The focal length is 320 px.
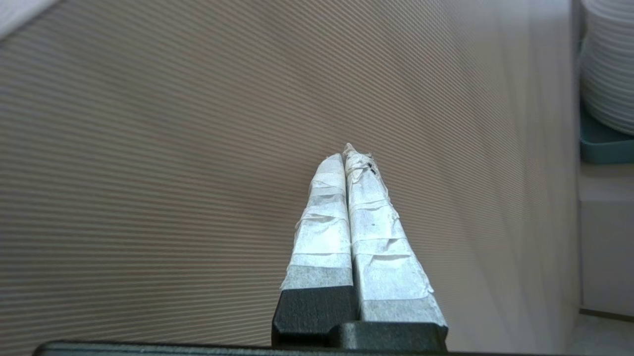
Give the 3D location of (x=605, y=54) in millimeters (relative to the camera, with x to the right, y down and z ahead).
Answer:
(361, -157, 396)

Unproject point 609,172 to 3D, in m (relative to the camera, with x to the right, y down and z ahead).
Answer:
(0.400, -0.009, 0.431)

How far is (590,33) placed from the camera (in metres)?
0.40

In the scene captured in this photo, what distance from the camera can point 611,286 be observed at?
559 millimetres

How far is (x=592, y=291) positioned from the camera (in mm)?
592

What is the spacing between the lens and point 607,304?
60.7 cm

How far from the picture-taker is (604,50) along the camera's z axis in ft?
1.29

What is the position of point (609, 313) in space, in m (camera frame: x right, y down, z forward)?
(0.598, 0.276, 0.647)

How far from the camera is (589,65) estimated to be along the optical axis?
42.3cm

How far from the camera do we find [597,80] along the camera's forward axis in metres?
0.42

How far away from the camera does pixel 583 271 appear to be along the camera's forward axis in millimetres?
556

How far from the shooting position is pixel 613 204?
42.0 centimetres
